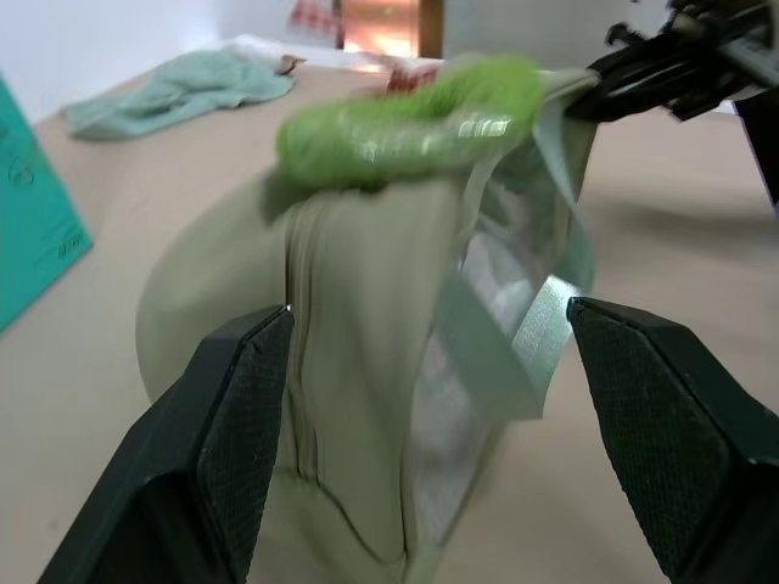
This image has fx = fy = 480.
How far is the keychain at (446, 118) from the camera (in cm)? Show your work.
Real size ≈ 8.1 cm
Edges: (281, 167), (544, 90)
Apparent size = √((544 - 281)² + (167 - 90)²) = 274 px
Distance from the camera = focal length · real size / apparent size = 480 · 8.1 / 274 = 14.2 cm
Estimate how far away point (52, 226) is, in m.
0.342
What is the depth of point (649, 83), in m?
0.245
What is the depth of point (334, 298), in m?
0.116
